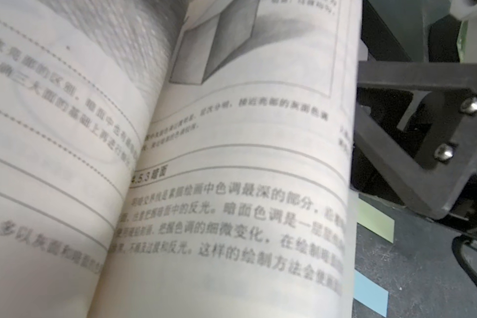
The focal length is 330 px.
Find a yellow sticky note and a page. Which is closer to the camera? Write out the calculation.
Yellow sticky note: pixel (374, 220), depth ≈ 28.0 cm
Page: pixel (247, 84), depth ≈ 10.6 cm
Compare the depths: 10.6 < 28.0
Closer: page
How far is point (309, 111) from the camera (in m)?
0.098
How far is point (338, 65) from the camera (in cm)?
10.7
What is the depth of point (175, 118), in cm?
12.0
